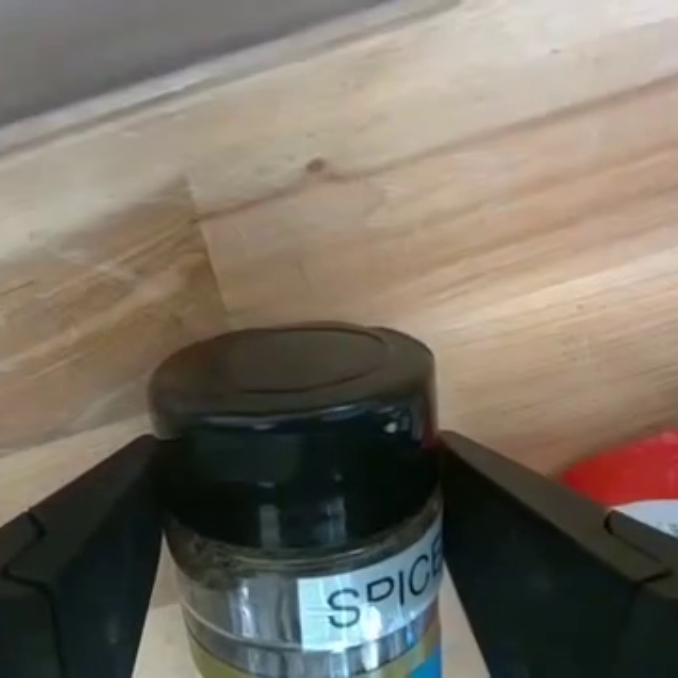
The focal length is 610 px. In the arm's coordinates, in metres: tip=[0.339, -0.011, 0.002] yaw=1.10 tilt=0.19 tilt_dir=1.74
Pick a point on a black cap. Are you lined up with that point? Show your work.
Black cap: pixel (292, 405)
Going straight down, the gripper lands at: (305, 451)
Gap right in the picture ≈ -0.008 m
Gap up in the picture ≈ 0.017 m
Picture right, in the arm's axes = (cos(yaw), sin(yaw)) = (cos(1.10), sin(1.10)) = (0.454, 0.891)
Picture up, in the arm's axes = (-sin(yaw), cos(yaw)) = (-0.891, 0.454)
Move = gap right * picture right + gap up * picture up = -0.008 * (0.454, 0.891) + 0.017 * (-0.891, 0.454) = (-0.019, 0.001) m
Target = tip + move = (0.339, -0.011) + (-0.019, 0.001) = (0.320, -0.010) m
Length of the move = sqrt((-0.019)^2 + 0.001^2) = 0.019 m
Lined up (within 0.02 m)? 0.019 < 0.02, so yes
